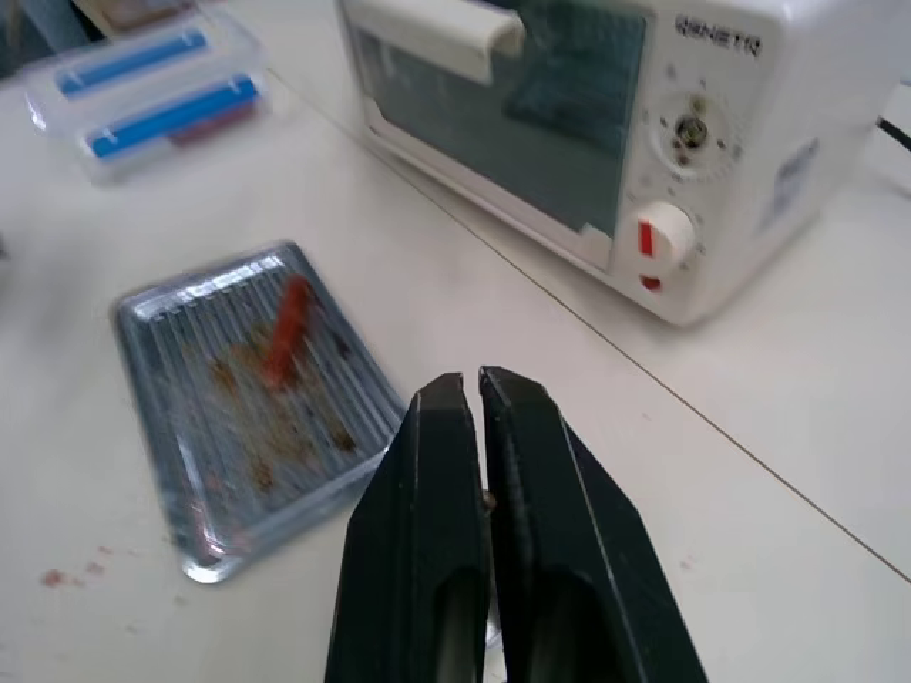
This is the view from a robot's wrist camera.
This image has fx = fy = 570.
The tray width? Measure in centimeters.
14.2
From this vantage point, how far off is the tray? Measure in centimeters.
32.8
